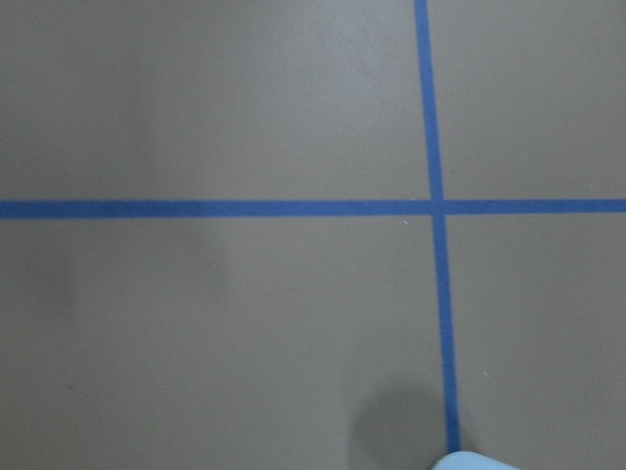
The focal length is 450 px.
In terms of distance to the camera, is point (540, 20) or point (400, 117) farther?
point (540, 20)

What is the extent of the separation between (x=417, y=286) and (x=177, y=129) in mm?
174

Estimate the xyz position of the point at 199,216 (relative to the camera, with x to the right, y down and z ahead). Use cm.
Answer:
(-6.5, -1.1, 25.9)

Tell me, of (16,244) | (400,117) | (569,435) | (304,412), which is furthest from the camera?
(569,435)

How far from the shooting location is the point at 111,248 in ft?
0.806

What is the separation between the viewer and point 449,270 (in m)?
0.298

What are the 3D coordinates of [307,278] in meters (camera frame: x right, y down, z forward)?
(-0.003, 0.025, 0.273)

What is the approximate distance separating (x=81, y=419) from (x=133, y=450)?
3.2 cm

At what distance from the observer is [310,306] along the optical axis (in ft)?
0.895

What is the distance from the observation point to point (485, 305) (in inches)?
11.96

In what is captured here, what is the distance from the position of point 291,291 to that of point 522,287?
0.162 meters

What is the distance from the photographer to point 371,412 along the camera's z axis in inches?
10.99

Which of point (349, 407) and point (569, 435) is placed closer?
point (349, 407)

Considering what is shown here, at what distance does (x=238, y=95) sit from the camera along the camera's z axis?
0.268 meters

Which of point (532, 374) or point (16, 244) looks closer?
point (16, 244)

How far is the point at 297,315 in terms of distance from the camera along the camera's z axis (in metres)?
0.270

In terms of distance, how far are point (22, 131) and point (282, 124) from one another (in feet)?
0.458

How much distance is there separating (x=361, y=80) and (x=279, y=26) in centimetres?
6.0

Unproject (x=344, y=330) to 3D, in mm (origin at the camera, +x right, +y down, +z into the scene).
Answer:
(19, 57, 278)

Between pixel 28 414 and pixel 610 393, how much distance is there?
0.374 m

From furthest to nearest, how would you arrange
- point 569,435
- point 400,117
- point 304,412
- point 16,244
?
point 569,435, point 400,117, point 304,412, point 16,244

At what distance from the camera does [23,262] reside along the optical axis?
23.5cm

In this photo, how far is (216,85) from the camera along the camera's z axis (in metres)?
0.265
